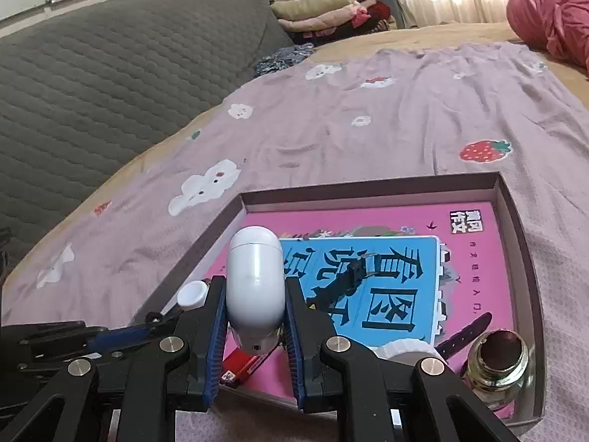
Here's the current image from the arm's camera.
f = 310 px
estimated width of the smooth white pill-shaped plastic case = 20 millimetres.
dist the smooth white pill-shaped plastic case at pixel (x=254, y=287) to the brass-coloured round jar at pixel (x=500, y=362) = 132 millimetres.
